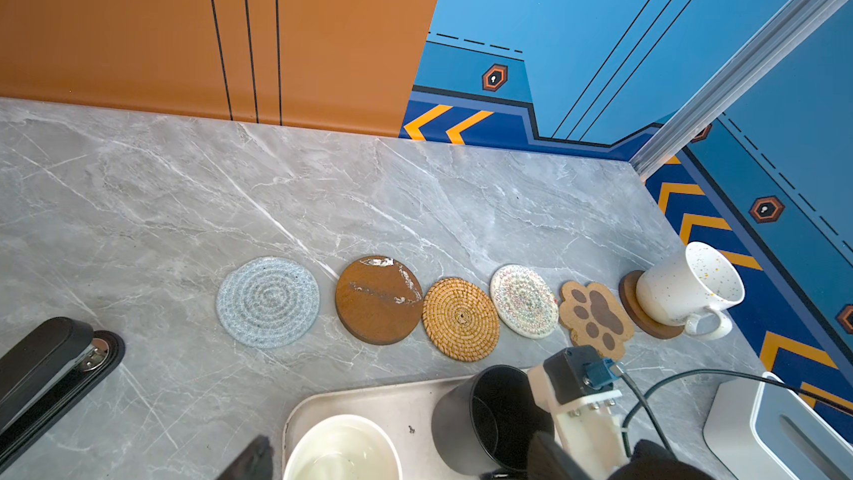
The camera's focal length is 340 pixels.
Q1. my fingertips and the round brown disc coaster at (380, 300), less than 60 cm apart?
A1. yes

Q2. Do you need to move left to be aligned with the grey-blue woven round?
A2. yes

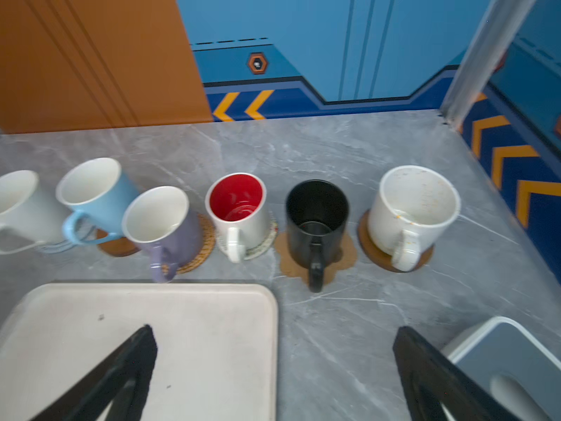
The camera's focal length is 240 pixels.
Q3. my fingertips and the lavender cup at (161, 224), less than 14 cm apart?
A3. no

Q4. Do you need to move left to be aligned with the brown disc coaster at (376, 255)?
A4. no

